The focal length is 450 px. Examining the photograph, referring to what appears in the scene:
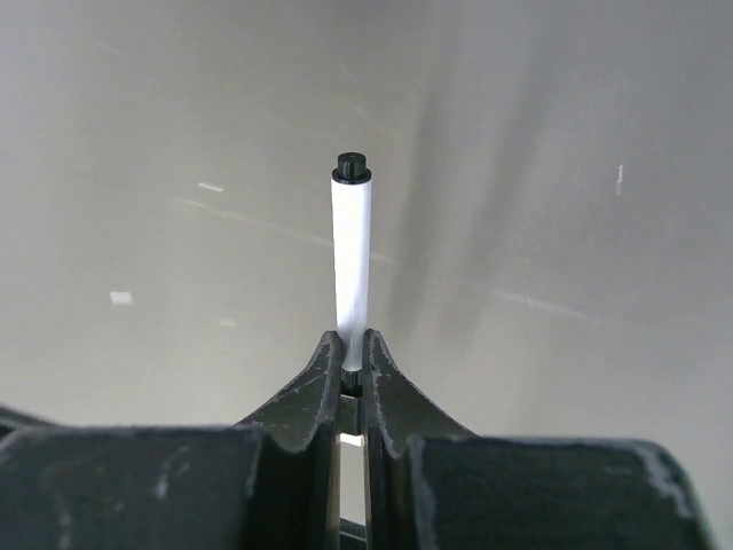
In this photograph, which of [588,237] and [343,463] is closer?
[343,463]

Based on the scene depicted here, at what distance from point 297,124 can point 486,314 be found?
115mm

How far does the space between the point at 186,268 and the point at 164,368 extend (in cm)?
7.1

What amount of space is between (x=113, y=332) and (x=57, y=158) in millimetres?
97

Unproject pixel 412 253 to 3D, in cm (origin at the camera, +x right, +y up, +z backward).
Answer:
(2.0, 1.1, -19.6)

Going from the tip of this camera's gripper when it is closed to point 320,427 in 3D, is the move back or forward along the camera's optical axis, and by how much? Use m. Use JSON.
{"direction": "back", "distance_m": 0.076}

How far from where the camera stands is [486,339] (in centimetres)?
20.7

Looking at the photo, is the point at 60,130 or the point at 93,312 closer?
the point at 60,130

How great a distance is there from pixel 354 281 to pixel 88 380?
9.17 inches

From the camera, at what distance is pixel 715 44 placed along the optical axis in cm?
14.4

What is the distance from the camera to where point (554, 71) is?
0.156 m

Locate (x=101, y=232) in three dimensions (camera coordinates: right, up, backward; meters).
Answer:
(-0.133, 0.024, -0.224)

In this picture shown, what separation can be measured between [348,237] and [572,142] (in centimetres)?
10.2

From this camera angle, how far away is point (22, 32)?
187 millimetres

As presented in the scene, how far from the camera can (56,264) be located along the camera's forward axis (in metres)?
0.238

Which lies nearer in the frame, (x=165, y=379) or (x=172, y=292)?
(x=172, y=292)

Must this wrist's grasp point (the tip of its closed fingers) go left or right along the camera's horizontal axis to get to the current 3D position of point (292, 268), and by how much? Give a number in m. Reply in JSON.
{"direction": "left", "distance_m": 0.031}

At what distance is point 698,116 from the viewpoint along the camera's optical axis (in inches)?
6.03

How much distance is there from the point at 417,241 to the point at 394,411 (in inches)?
4.69

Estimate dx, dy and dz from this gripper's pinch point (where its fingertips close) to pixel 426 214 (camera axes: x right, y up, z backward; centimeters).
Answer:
(2.9, 4.7, -3.8)

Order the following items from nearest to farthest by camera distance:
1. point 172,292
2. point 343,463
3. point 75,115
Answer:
point 343,463 < point 75,115 < point 172,292

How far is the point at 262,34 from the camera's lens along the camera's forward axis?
0.169 m

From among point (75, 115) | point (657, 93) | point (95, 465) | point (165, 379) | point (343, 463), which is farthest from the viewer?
point (165, 379)

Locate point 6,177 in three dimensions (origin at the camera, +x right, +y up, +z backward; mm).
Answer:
(-179, 51, -221)

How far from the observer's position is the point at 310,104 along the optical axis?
177 millimetres

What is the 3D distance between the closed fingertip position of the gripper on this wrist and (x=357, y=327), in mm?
16

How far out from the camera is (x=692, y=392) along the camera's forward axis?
19.8cm
